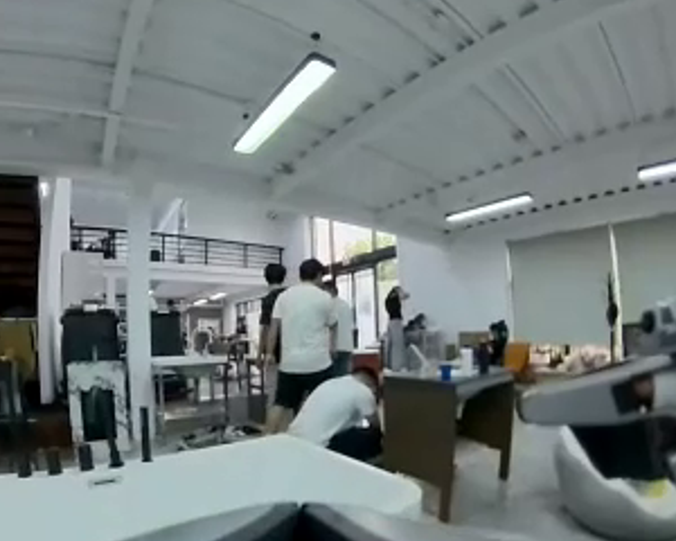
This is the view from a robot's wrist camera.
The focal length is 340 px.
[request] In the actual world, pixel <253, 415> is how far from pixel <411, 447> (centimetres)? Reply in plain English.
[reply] The distance separating pixel <253, 415> and pixel <411, 447> is roughly 213.0 centimetres.
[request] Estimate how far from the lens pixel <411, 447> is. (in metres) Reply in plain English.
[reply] From where the picture was taken, pixel <411, 447> is about 1.667 metres away.
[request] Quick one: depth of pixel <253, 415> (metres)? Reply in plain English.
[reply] The z-distance from the camera to pixel <253, 415> is 3.261 metres.
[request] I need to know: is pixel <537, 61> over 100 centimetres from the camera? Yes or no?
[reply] yes
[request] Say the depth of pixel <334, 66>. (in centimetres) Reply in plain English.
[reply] The estimated depth of pixel <334, 66> from the camera is 193.6 centimetres.
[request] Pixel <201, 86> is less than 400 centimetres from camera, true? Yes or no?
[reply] yes
